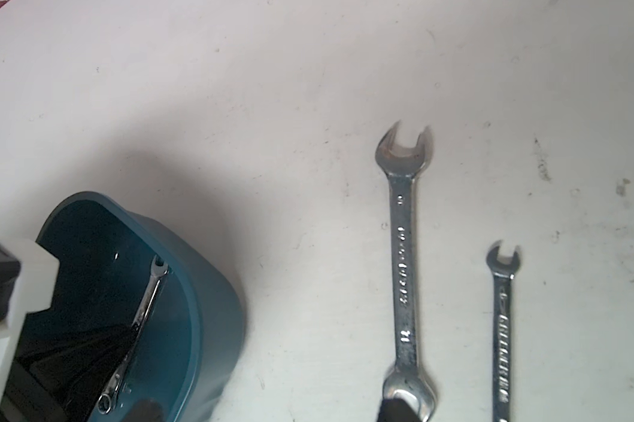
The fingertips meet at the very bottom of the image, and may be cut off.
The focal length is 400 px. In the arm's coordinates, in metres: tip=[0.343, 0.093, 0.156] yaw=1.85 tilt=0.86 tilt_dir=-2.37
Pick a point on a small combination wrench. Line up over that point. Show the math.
Small combination wrench: pixel (138, 320)
Where the gripper would land: (396, 355)
Gap right in the picture ≈ -0.186 m
Gap up in the picture ≈ 0.013 m
Picture right, in the arm's axes = (cos(yaw), sin(yaw)) = (cos(1.85), sin(1.85)) = (-0.276, 0.961)
Picture up, in the arm's axes = (-sin(yaw), cos(yaw)) = (-0.961, -0.276)
Move = gap right · picture right + gap up · picture up = -0.186 · (-0.276, 0.961) + 0.013 · (-0.961, -0.276) = (0.039, -0.182) m
Goal = tip + move = (0.343, 0.093) + (0.039, -0.182) = (0.382, -0.089) m
Distance to move = √(0.039² + (-0.182)²) = 0.186 m
Lined up already (within 0.02 m)? 0.186 ≥ 0.02, so no
